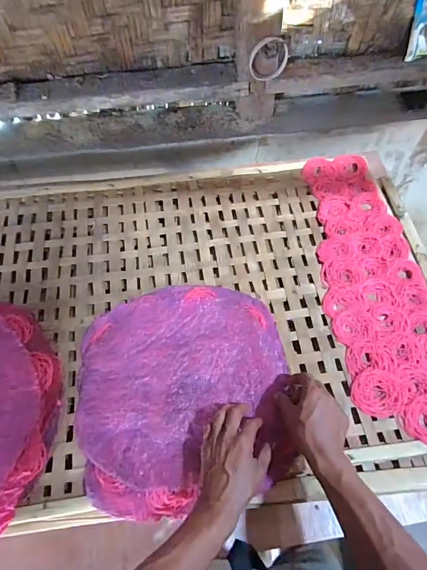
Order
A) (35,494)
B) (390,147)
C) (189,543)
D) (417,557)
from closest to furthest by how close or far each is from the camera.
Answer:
(417,557) < (189,543) < (35,494) < (390,147)

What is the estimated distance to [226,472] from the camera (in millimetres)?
488

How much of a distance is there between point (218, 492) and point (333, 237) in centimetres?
50.0

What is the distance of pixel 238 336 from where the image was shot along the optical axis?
2.151ft

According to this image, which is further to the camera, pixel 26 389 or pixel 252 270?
pixel 252 270

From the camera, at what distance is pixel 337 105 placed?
36.97 inches

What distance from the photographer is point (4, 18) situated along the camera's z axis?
0.697m

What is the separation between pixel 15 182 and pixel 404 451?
956 mm

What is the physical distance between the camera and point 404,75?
0.883 m

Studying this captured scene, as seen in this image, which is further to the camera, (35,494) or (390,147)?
(390,147)

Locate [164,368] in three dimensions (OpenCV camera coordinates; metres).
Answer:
(-0.081, 0.141, 0.634)

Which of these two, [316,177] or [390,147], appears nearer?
[316,177]

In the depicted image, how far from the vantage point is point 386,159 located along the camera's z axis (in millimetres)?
1015

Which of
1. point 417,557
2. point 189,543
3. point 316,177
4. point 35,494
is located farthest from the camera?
point 316,177

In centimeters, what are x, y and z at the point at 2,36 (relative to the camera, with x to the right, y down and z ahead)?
(-41.7, -49.1, 72.4)

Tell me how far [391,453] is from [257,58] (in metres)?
0.773

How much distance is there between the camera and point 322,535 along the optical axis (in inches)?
21.63

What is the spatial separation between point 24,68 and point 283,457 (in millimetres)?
914

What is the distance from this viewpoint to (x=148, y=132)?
0.897 meters

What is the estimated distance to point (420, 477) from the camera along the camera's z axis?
22.21 inches

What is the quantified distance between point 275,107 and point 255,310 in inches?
21.75

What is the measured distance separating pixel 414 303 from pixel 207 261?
15.38 inches

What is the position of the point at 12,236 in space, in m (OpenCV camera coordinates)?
(-0.405, -0.099, 0.754)
